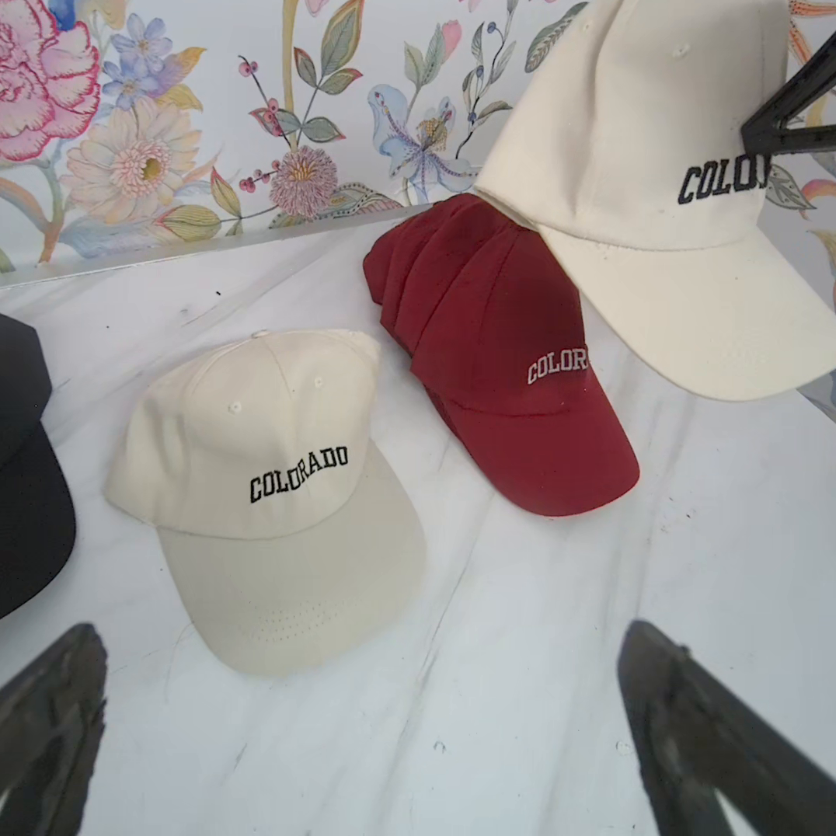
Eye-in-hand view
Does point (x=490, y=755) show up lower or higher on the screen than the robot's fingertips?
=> lower
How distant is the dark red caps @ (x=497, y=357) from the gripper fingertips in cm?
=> ~35.2 cm
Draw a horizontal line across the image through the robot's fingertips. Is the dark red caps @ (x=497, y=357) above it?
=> yes
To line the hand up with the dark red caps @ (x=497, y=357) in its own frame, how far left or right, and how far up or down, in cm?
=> 10.8 cm right; 10.4 cm down
